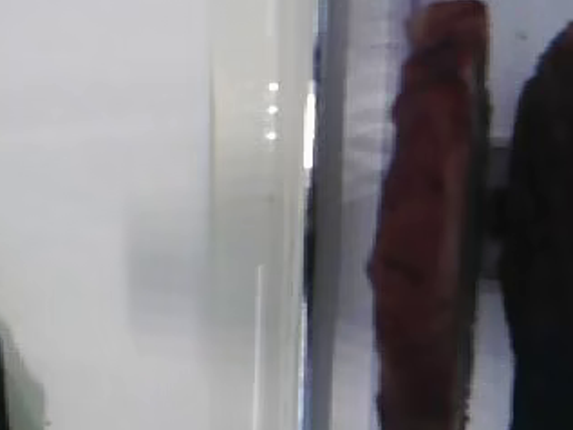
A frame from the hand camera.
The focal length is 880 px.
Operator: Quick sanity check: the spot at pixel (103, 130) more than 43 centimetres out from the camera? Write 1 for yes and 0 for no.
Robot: 0
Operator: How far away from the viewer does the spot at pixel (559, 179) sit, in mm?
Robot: The camera is 174 millimetres from the spot at pixel (559, 179).
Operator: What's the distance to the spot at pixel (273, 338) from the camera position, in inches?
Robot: Looks like 9.0 inches.
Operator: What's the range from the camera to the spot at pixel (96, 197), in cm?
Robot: Looks like 22.0 centimetres.
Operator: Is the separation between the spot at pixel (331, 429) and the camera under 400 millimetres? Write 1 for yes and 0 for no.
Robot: 1
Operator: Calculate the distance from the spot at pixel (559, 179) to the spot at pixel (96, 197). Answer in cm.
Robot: I get 11.1 centimetres.
